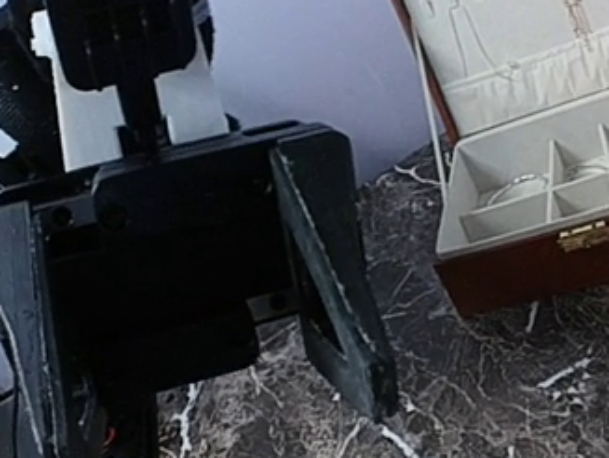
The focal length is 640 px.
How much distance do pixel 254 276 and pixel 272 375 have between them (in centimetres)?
39.9

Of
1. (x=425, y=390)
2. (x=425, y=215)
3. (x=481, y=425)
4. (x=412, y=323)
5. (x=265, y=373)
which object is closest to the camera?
(x=481, y=425)

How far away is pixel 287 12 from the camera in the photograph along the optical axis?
28.71 inches

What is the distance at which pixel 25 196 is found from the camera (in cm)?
17.1

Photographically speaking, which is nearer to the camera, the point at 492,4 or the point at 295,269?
the point at 295,269

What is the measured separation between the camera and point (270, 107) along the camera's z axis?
765mm

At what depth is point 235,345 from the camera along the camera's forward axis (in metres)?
0.186

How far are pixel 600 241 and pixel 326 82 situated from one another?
44.4cm

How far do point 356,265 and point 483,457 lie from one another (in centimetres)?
29.5

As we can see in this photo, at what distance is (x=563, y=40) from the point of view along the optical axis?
529 mm

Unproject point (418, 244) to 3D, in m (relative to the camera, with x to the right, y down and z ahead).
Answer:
(0.110, 0.016, 0.611)

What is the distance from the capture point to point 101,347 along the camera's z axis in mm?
175

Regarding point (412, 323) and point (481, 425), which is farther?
point (412, 323)

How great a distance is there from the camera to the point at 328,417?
48.1 cm

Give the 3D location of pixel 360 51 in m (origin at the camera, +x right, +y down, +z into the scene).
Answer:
(0.069, -0.220, 0.768)

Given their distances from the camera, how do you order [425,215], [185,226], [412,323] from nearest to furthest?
[185,226] → [412,323] → [425,215]

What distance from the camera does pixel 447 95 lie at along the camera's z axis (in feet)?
1.950

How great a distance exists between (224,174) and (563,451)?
292 millimetres

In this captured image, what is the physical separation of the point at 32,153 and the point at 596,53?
18.84 inches

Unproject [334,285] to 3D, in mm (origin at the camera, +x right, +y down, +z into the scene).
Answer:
(6, 12, 132)

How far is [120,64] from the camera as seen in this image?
150 mm

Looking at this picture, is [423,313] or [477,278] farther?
[423,313]

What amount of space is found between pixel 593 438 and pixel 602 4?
375 millimetres
